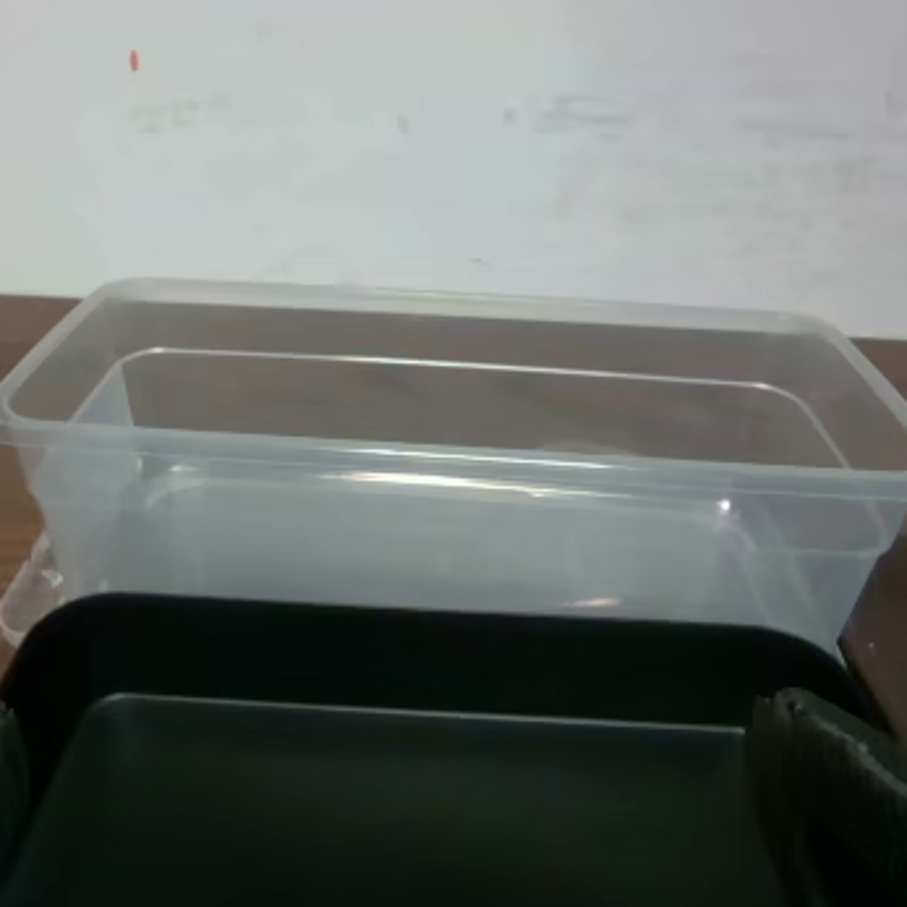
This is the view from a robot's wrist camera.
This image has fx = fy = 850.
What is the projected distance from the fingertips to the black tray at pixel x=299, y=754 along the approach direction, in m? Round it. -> roughly 0.14 m
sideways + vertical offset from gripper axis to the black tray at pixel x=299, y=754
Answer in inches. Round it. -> 1 in to the left and 6 in down
